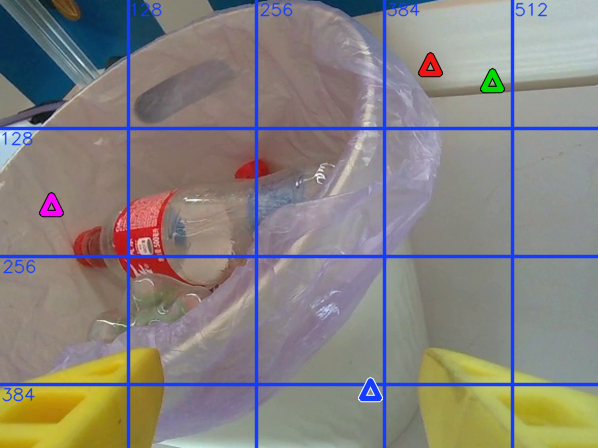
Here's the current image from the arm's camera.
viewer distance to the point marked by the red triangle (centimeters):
57.2
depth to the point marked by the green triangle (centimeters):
55.6
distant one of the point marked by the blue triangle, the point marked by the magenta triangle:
point marked by the magenta triangle
